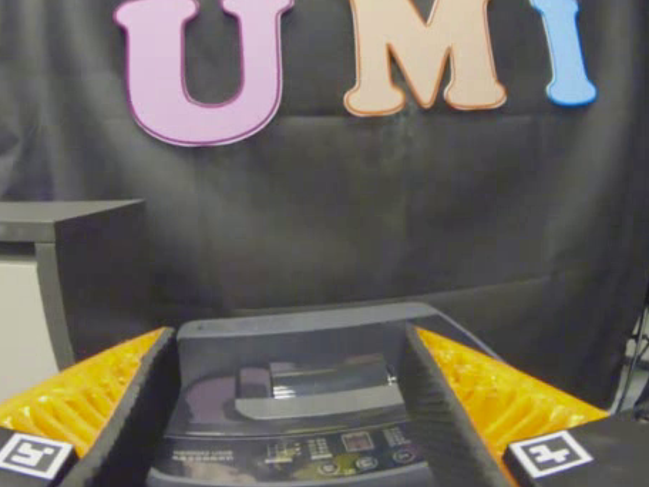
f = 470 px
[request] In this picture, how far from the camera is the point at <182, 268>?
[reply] 671 mm
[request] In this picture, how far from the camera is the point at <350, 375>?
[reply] 467 mm
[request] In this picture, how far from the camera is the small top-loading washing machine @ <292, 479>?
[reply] 317 mm
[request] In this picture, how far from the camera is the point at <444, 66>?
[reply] 718 mm
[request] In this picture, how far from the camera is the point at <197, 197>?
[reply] 656 mm
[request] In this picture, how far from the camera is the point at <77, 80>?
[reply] 573 mm
